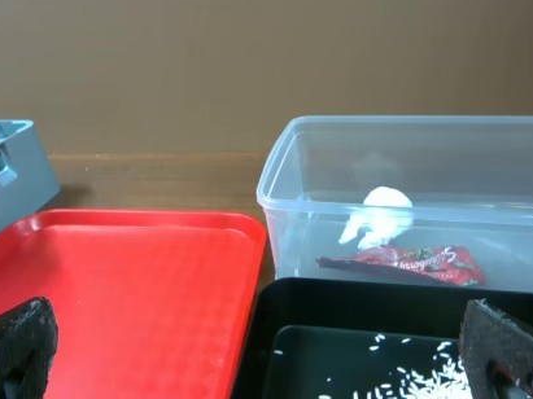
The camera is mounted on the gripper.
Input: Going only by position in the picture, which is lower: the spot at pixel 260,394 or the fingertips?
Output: the spot at pixel 260,394
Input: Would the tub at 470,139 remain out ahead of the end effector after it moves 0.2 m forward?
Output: yes
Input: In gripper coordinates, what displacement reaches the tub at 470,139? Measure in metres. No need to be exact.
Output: right by 0.21, then down by 0.08, then forward by 0.32
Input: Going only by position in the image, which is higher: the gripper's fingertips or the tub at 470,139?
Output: the tub at 470,139
